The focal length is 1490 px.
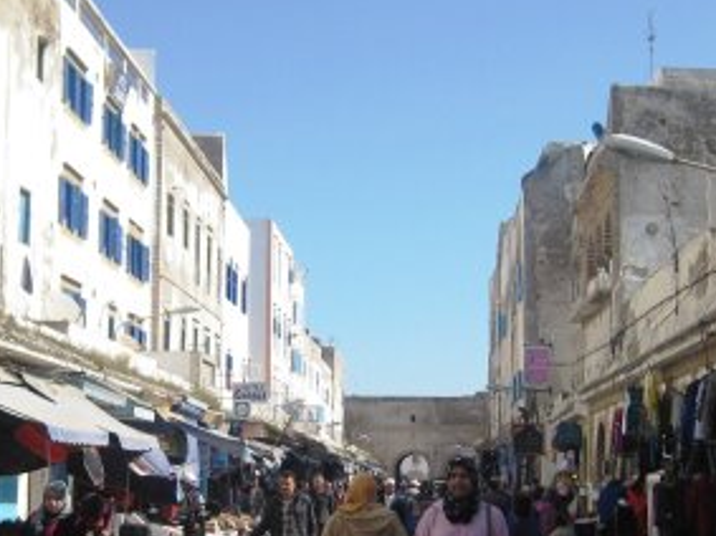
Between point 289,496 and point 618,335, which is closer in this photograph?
point 289,496

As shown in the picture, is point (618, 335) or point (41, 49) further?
point (618, 335)

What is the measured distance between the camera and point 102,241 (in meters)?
29.5

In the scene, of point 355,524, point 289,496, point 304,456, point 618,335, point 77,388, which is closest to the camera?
point 355,524

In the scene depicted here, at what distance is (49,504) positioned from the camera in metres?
12.0

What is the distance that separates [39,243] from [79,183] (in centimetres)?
318

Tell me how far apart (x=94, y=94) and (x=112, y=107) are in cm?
168

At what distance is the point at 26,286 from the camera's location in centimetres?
2341

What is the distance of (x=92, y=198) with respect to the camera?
28.4 metres

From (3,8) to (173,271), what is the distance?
15.8 meters

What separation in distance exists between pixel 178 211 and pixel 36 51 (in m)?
14.3

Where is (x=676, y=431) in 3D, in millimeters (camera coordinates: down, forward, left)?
(1906, 17437, -3720)

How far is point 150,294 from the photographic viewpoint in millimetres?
35313

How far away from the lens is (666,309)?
24.3 m

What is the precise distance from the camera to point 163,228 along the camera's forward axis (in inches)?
1434

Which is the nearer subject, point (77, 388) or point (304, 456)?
point (77, 388)

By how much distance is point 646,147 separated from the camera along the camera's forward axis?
1763cm

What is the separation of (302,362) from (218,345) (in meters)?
28.9

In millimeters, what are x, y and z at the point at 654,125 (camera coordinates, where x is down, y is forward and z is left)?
(-3255, 34693, -6774)

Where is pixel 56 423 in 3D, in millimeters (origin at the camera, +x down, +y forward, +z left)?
(1736, 16550, 3365)

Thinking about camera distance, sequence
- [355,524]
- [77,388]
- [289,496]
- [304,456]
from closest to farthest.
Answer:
1. [355,524]
2. [289,496]
3. [77,388]
4. [304,456]

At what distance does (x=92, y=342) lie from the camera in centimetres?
2651

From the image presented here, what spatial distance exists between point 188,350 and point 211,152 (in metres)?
12.2
